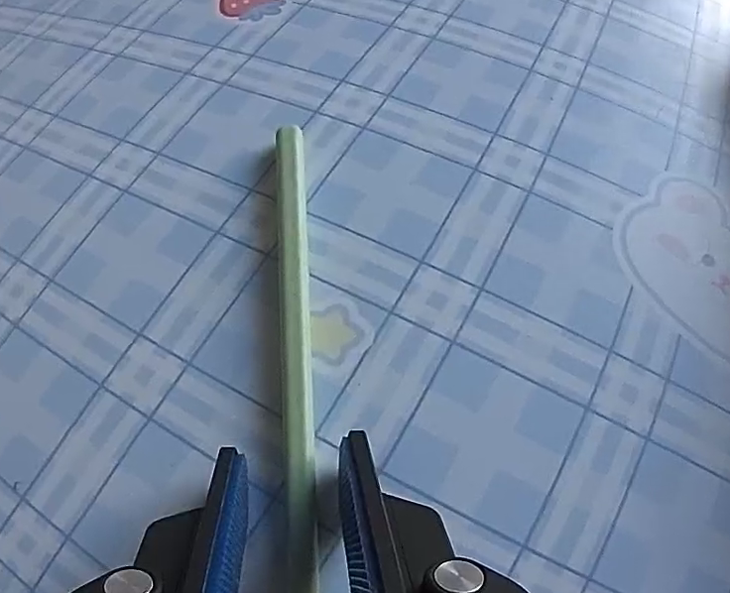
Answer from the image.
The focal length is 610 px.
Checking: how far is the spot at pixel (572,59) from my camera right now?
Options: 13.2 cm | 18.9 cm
18.9 cm
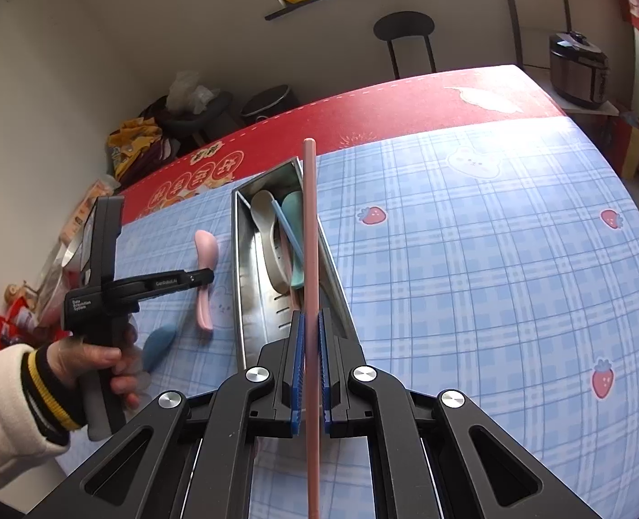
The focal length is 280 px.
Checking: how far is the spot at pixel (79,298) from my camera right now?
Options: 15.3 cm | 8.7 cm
15.3 cm
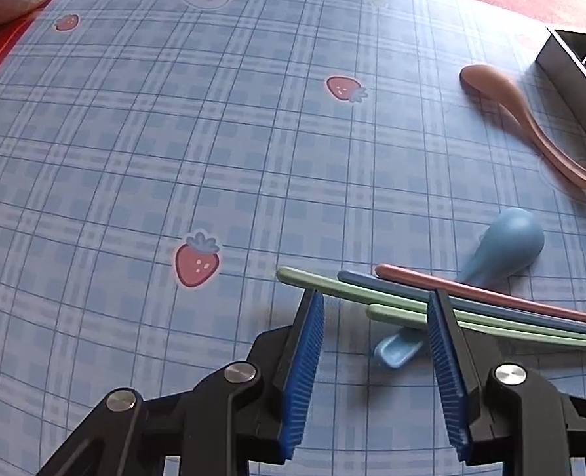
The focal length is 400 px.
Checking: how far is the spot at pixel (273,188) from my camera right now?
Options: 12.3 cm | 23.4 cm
23.4 cm
